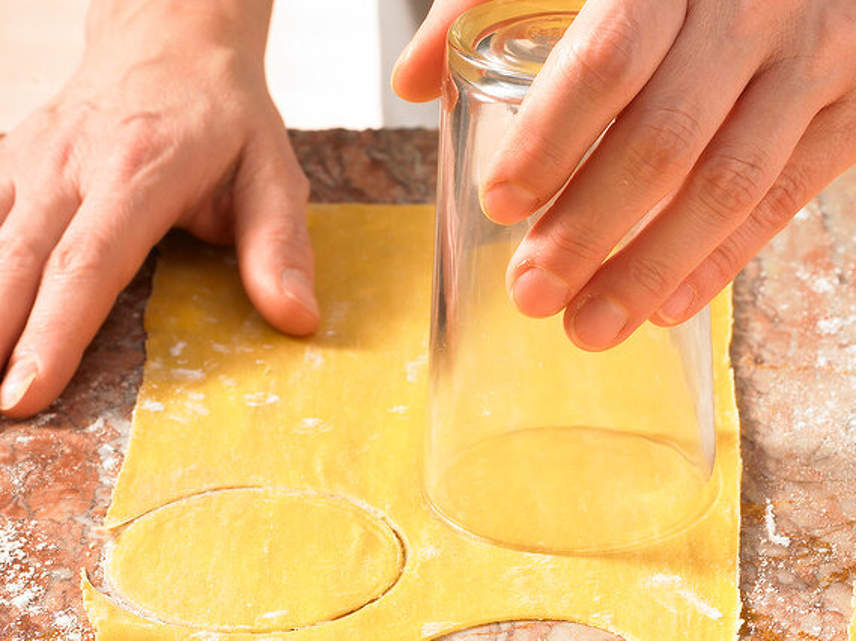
the clear glass tumbler - width:
73 mm
length of the clear glass tumbler:
141 mm
the cut dough circle at (253, 558) actual length:
72 mm
camera range to the clear glass tumbler:
603 mm
